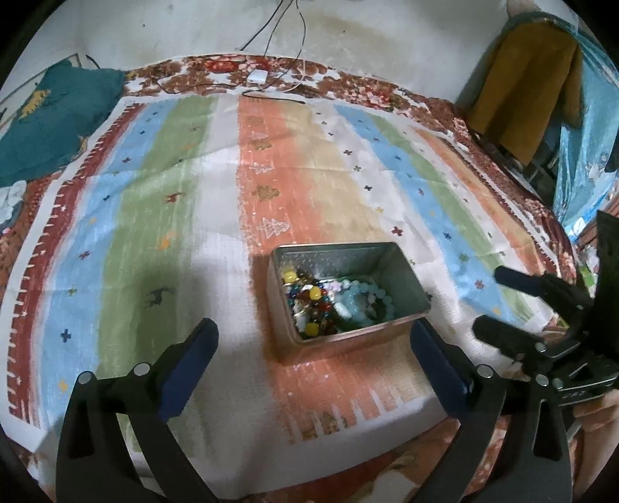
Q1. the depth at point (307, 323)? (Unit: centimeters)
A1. 23.7 centimetres

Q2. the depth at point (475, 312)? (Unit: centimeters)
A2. 30.3 centimetres

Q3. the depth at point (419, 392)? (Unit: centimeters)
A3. 20.5 centimetres

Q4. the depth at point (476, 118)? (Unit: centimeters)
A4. 91.6 centimetres

